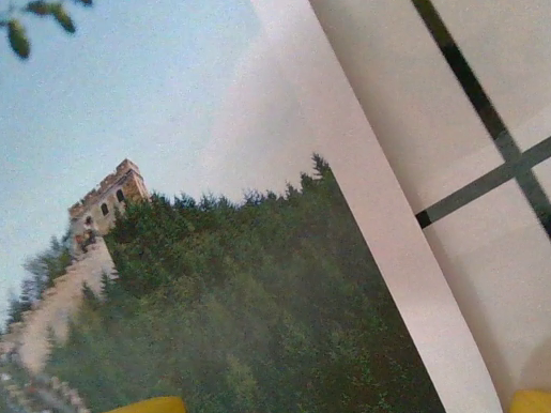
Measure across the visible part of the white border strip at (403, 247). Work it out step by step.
Real size ≈ 1.4 cm
Opposite edges: (376, 261), (424, 238)
Size in the image = sqrt((424 - 376)^2 + (261 - 238)^2) = 53 px
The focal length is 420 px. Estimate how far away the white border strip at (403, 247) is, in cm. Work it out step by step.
Distance from the camera = focal length * real size / size in the image = 420 * 1.4 / 53 = 11.1 cm
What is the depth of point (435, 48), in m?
0.103
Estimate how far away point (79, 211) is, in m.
0.175
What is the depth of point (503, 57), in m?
0.095
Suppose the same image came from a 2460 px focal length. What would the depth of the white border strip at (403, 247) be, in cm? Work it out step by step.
Distance from the camera = focal length * real size / size in the image = 2460 * 1.4 / 53 = 65.0 cm
